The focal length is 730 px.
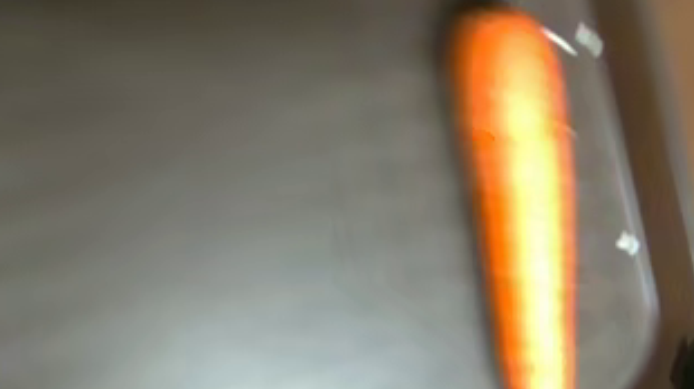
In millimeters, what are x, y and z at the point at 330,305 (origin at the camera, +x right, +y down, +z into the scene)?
(-5, 33, 226)

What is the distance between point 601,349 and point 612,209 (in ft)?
0.156

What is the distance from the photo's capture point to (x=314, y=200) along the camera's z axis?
220 mm

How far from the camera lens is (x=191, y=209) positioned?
212 millimetres

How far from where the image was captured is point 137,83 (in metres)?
0.203

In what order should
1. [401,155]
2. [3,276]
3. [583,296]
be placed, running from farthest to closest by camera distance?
[583,296] > [401,155] > [3,276]

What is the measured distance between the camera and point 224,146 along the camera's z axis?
212 mm

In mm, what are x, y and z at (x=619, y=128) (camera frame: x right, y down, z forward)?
(91, -22, 243)

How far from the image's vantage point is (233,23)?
8.17 inches

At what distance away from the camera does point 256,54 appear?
210mm

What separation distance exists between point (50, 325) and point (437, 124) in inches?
5.02

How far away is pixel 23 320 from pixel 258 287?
0.216 feet

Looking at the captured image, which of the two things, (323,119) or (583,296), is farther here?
(583,296)

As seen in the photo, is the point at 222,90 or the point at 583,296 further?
the point at 583,296

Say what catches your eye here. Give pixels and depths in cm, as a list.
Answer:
- carrot (520,226): 22.1 cm

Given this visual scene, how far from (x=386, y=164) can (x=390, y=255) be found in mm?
29

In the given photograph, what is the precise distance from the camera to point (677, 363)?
259 millimetres

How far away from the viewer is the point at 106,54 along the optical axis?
200 millimetres
